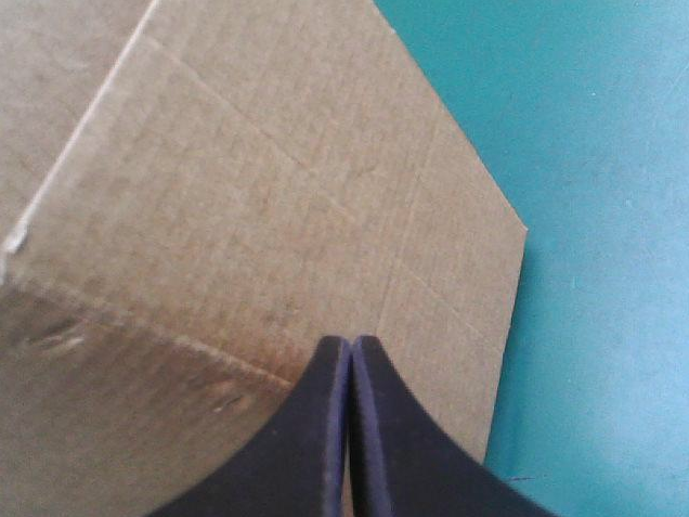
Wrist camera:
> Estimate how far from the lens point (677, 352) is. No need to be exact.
From the lens, point (677, 352) is about 20 centimetres away.
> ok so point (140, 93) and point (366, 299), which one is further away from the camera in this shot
Comparing point (366, 299) and point (140, 93), the more distant object is point (366, 299).
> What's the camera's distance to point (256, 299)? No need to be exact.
Seen from the camera, point (256, 299) lies at a depth of 12 centimetres.
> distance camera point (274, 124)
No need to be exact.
Along the camera's viewing axis, point (274, 124) is 12 centimetres out.
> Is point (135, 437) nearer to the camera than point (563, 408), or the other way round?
Measured from the camera, the closer of point (563, 408) and point (135, 437) is point (135, 437).
